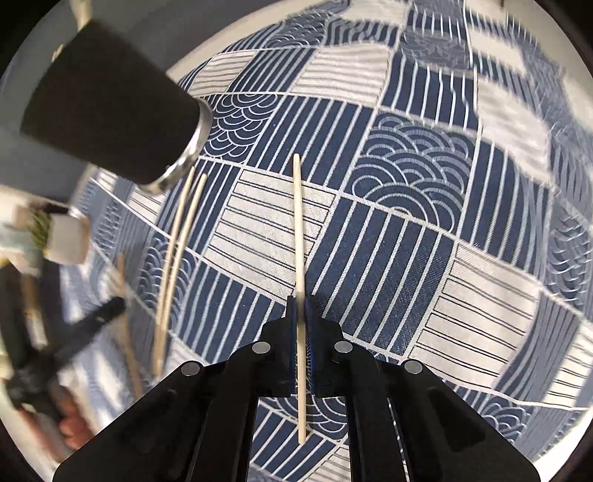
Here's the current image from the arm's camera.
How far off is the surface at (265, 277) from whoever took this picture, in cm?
The camera is 14.0 centimetres from the surface at (265, 277).
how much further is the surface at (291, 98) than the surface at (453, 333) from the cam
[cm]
Approximately 5.6 centimetres.
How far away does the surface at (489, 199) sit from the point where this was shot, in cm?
I'd say 10.0 centimetres.
